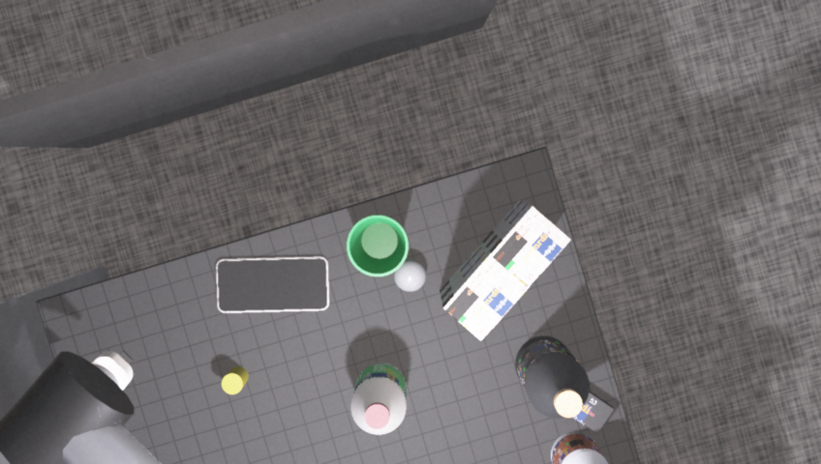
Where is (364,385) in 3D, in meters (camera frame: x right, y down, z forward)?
(-0.057, 0.189, 1.727)

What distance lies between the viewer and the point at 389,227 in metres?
1.860

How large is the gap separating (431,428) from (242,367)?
26.5cm

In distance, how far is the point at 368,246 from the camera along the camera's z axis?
1.862 m

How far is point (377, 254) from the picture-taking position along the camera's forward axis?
1863 millimetres

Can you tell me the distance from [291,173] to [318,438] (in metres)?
0.728

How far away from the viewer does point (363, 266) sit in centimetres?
177.7

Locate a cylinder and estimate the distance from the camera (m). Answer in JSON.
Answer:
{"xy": [234, 380], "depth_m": 1.813}

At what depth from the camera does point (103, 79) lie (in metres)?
1.620

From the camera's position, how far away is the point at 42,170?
2.496 metres

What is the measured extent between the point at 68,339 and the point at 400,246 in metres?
0.463

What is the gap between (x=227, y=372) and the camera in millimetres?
1876

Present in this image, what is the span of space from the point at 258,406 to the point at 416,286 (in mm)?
271

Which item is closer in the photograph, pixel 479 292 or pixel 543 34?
pixel 479 292

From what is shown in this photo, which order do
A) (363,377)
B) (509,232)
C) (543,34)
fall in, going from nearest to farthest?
(509,232)
(363,377)
(543,34)

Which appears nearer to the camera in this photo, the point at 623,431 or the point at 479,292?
the point at 479,292

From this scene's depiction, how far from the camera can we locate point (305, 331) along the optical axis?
187.2cm

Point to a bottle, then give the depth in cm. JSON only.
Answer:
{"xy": [380, 398], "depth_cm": 169.6}

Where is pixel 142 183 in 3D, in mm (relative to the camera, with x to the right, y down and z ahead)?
(-475, -87, 2497)
